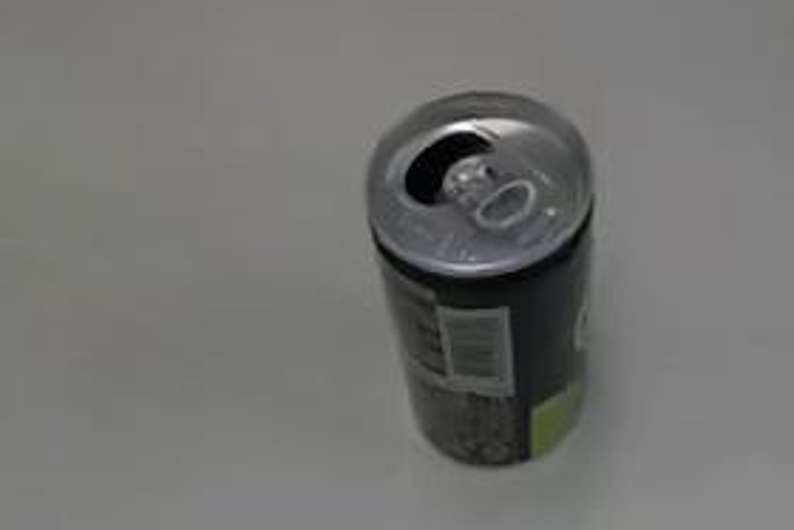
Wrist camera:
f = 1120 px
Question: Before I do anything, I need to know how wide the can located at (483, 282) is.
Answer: 4.8 cm.

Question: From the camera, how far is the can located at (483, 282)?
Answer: 24.3 cm.

